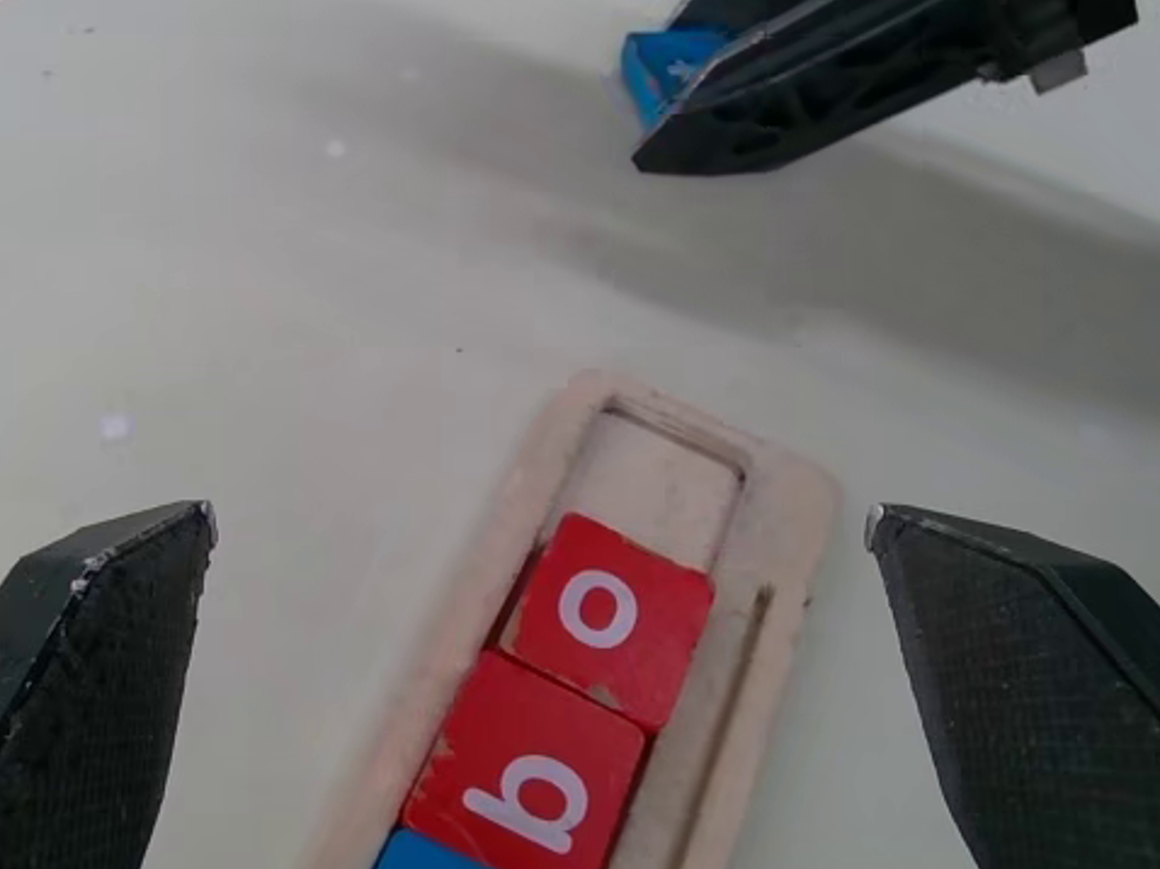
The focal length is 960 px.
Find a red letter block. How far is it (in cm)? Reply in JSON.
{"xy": [522, 785], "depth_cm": 14.7}
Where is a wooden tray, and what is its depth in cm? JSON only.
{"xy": [712, 498], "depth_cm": 18.5}
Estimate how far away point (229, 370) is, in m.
0.181
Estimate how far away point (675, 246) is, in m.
0.217
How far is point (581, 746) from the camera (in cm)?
15.2
